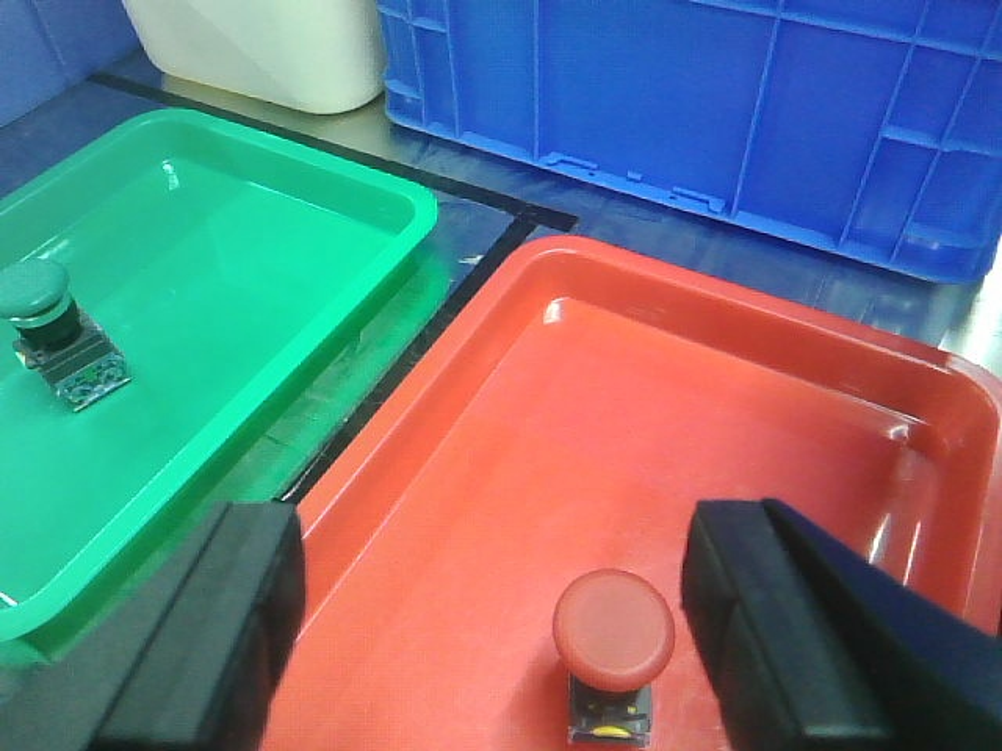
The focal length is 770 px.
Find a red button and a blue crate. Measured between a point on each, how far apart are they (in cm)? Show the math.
Red button: pixel (614, 626), depth ~ 24.3 cm
Blue crate: pixel (833, 125), depth ~ 41.7 cm
Offset in the image plane ~ 25.2 cm
Depth offset = 41.7 - 24.3 = 17.4 cm
Total distance = sqrt(offset in the image plane**2 + depth offset**2) = sqrt(25.2**2 + 17.4**2) = 30.6 cm
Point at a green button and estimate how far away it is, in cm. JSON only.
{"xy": [33, 285], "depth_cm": 36.6}
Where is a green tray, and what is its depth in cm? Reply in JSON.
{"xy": [221, 243], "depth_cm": 50.2}
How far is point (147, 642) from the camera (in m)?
0.080
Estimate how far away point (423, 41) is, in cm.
52.2
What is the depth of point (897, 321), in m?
0.429
